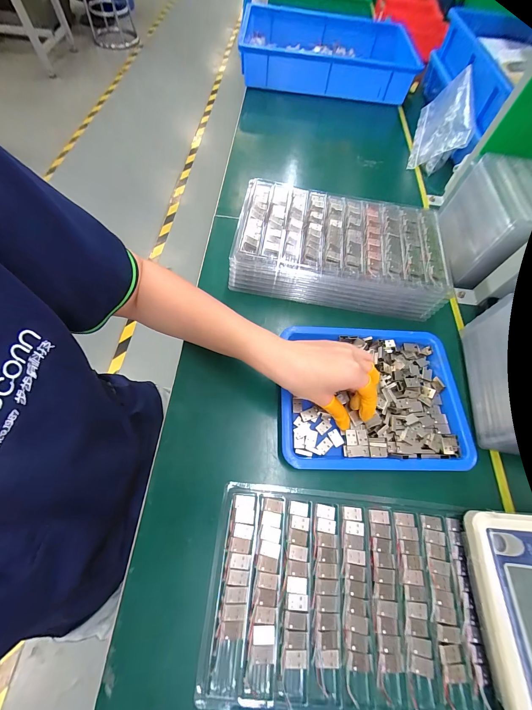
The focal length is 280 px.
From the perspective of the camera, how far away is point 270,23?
78.6cm

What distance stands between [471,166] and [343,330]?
34.6 cm

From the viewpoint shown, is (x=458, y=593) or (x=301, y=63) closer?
(x=458, y=593)

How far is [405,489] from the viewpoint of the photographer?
315 millimetres

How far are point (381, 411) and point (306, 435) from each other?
95 millimetres

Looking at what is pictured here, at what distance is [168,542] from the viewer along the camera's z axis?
0.276 m

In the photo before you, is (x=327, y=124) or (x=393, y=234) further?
(x=327, y=124)

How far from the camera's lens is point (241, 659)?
23.7cm

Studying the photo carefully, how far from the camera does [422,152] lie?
579 mm

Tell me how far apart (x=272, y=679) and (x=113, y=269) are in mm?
381

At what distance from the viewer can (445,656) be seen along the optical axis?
9.74 inches

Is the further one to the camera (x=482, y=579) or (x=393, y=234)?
(x=393, y=234)

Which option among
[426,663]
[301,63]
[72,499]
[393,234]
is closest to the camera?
[72,499]

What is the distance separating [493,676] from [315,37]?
122.2cm

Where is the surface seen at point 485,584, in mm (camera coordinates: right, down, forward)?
(201, 210, 255)

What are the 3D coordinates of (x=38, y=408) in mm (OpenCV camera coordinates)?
(-154, 36, 189)

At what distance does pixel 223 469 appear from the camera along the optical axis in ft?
1.006

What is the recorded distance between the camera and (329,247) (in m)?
0.382

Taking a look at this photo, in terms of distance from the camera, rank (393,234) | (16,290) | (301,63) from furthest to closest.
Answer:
(301,63), (393,234), (16,290)

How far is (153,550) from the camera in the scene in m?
0.271

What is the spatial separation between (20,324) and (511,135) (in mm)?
669

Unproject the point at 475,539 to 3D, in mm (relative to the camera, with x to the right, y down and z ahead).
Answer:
(203, 178, 270)

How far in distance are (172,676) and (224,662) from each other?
45mm
